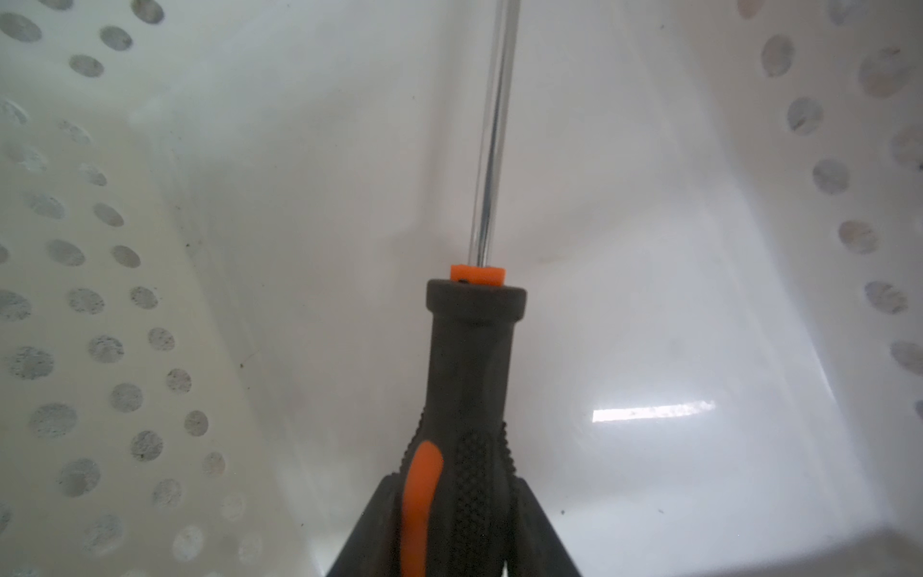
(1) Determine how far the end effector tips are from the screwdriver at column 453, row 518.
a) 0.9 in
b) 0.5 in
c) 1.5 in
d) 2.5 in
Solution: a)
